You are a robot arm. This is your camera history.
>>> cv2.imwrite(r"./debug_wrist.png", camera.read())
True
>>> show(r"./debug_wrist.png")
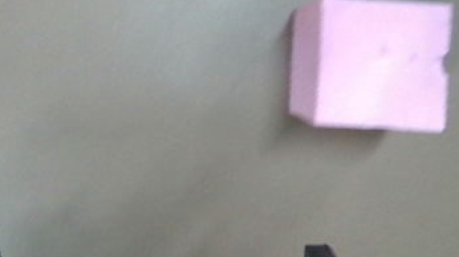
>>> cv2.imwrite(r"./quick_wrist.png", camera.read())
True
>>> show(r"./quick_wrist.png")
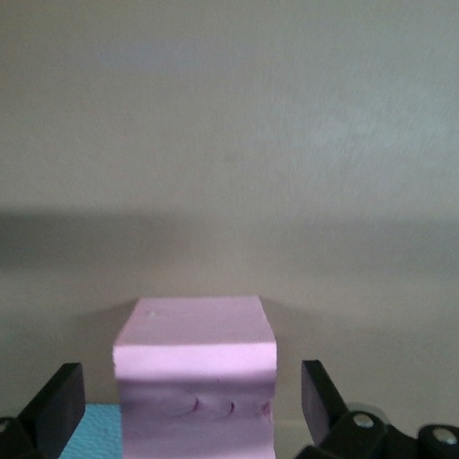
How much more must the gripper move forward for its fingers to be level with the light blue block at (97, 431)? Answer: 1.3 in
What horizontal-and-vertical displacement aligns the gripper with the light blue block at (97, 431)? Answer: 2.2 in left / 2.2 in down
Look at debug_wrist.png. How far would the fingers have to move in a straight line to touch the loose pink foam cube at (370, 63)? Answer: 5.4 in
